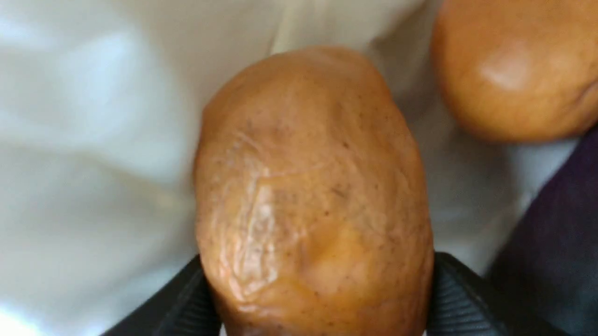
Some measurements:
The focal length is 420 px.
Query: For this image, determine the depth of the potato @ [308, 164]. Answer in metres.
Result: ~0.082 meters
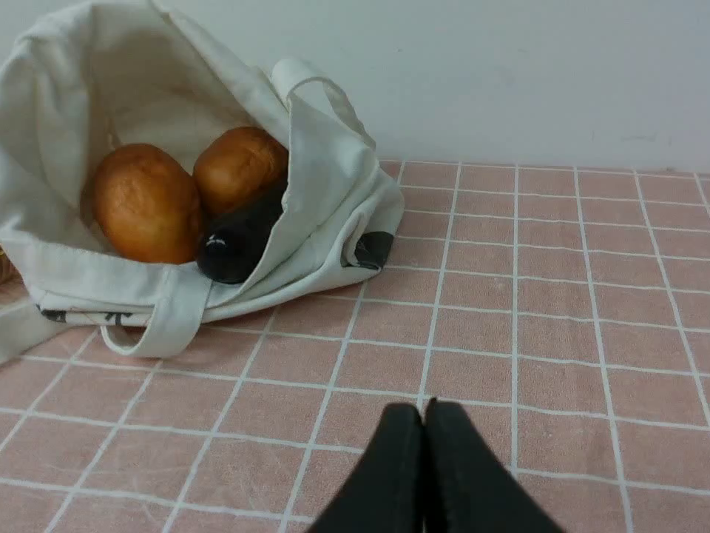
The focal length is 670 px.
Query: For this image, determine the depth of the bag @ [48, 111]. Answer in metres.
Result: ~0.391 meters
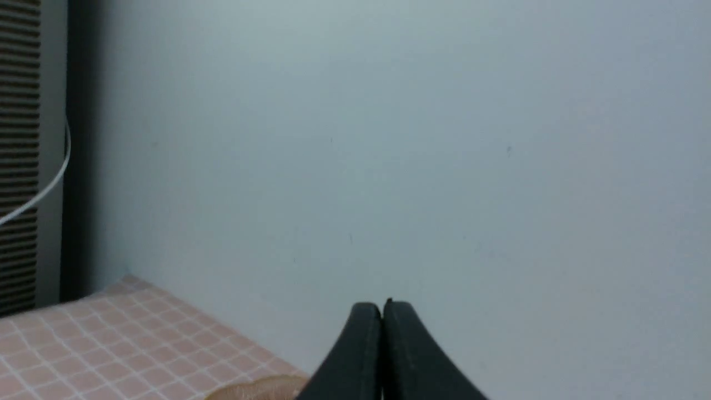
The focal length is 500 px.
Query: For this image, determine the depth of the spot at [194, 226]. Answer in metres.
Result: ~0.925 meters
